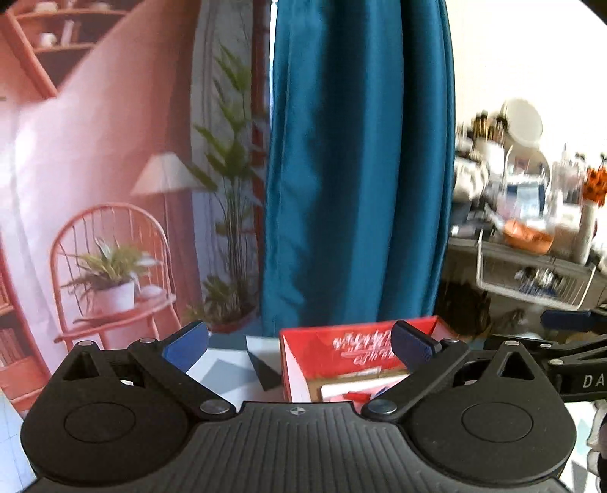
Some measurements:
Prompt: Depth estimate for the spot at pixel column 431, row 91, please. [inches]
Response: Close to 16.8 inches.

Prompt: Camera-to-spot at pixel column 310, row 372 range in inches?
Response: The depth is 19.5 inches.

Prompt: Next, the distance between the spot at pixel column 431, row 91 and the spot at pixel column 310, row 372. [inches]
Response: They're about 22.7 inches apart.

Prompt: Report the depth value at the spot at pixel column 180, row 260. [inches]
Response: Maybe 36.3 inches.

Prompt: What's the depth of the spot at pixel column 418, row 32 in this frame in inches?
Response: Depth: 15.1 inches.

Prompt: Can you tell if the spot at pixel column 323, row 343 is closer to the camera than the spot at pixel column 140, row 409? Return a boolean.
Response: false

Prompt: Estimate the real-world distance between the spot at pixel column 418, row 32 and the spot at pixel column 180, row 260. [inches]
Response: roughly 37.4 inches

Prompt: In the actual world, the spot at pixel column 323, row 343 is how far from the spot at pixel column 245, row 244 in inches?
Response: 29.2 inches or so.

